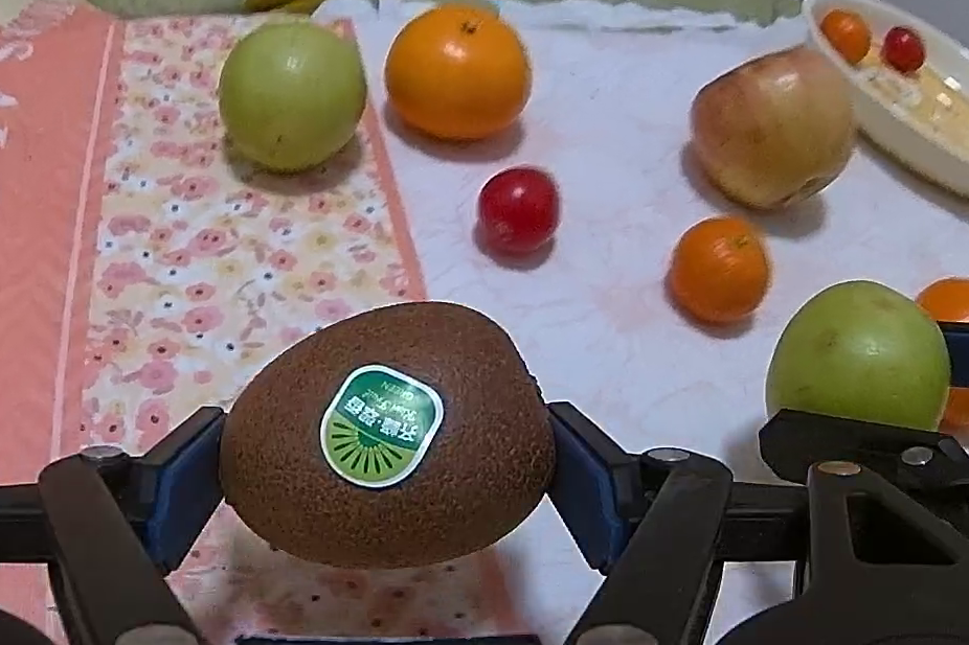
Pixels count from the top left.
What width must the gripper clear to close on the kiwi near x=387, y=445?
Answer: ~59 mm
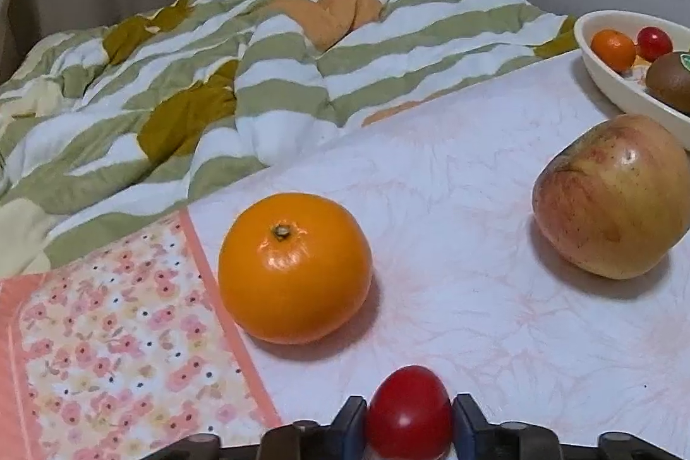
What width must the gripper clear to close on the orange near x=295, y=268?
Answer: ~57 mm
